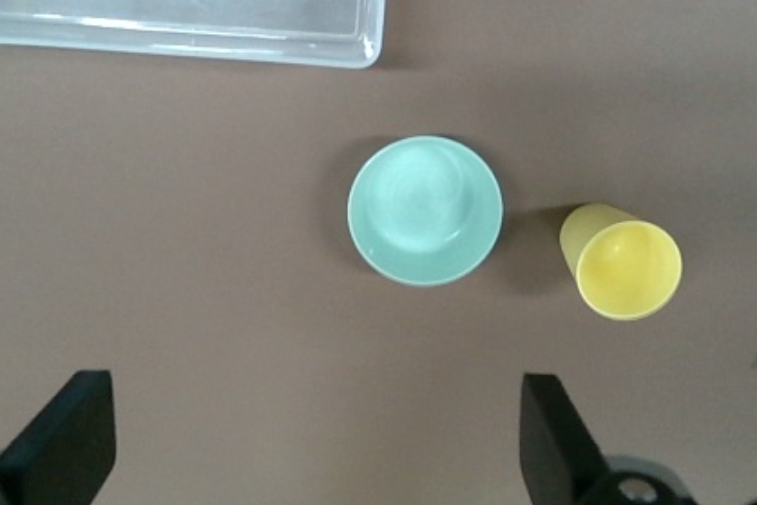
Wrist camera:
If one arm comes in from the left edge of the photo and another from the right, which arm is farther from the cup, left or right?
Options: left | right
left
Dragging the cup to the right in the image: toward the centre or away from the centre?
Options: toward the centre | away from the centre
away from the centre
